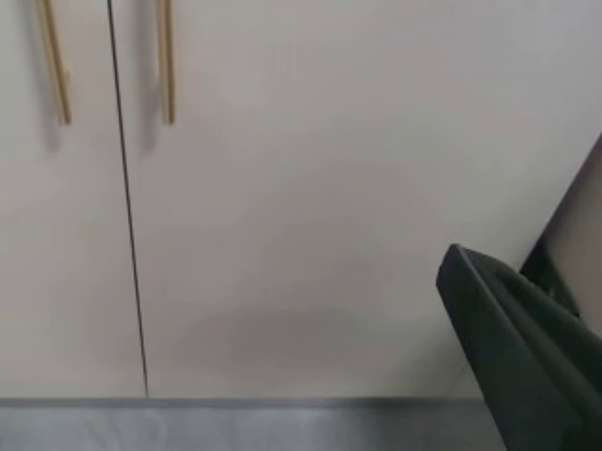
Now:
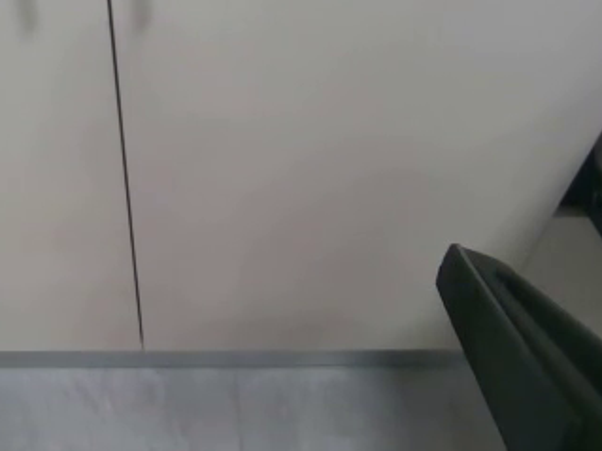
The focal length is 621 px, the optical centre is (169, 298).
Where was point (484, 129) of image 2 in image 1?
[446, 225]
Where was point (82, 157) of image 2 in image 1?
[96, 247]
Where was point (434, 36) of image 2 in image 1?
[400, 157]
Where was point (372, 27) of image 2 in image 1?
[346, 150]
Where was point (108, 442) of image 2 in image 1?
out of view
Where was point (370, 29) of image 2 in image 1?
[345, 151]
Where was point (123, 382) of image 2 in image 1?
[129, 422]
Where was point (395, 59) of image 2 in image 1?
[367, 173]
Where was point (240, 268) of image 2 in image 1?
[235, 332]
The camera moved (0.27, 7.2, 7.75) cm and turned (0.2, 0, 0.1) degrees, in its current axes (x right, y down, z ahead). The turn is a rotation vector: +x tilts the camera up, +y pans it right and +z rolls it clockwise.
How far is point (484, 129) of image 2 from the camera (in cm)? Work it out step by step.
In image 1: (446, 225)
Lens distortion: small
With the camera's turn undone = (446, 225) rotated by (-0.2, 0, -0.1) degrees = (446, 227)
Disparity in y = 227 − 129 = 98 px
Pixels from centre = 227 − 298 = -71 px
Depth = (focal length × move down − pixels from centre × move ahead) ÷ disparity = (621 × 7.2 − (-71) × 7.75) ÷ 98 = (4471.2 − (-550.25)) ÷ 98 = 5021.45 ÷ 98 = 51.2 cm
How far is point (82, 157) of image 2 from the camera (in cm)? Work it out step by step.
In image 1: (96, 247)
Lens distortion: small
With the camera's turn undone = (96, 247) rotated by (-0.2, 0, -0.1) degrees = (96, 249)
Disparity in y = 249 − 157 = 92 px
Pixels from centre = 249 − 298 = -49 px
Depth = (focal length × move down − pixels from centre × move ahead) ÷ disparity = (621 × 7.2 − (-49) × 7.75) ÷ 92 = (4471.2 − (-379.75)) ÷ 92 = 4850.95 ÷ 92 = 52.7 cm
